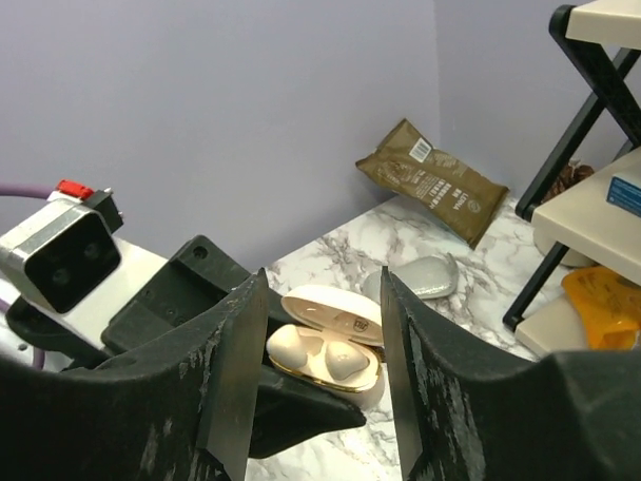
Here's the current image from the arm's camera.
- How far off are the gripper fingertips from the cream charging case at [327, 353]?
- around 44 mm
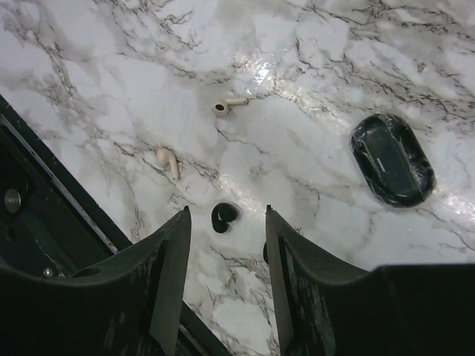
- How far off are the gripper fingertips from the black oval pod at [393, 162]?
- around 116 mm
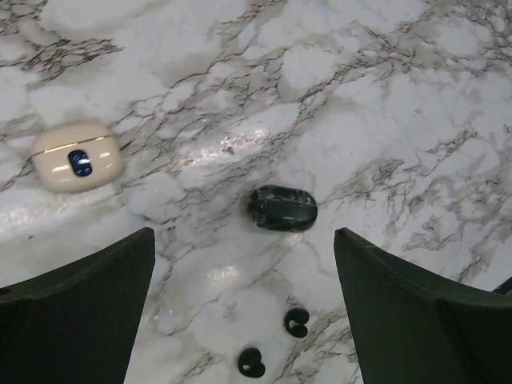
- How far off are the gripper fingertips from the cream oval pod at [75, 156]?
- around 139 mm
